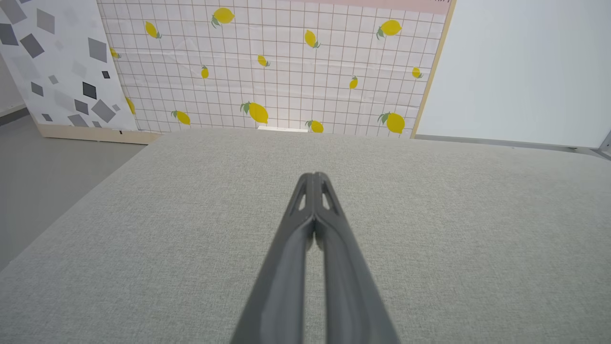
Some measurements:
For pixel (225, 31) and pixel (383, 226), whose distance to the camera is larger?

Pixel (225, 31)

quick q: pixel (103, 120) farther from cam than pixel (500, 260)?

Yes

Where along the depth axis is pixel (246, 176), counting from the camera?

34.7 cm

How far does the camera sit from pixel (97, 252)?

24.0 cm

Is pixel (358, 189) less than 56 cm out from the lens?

Yes

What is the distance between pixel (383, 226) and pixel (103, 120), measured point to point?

132.0 cm

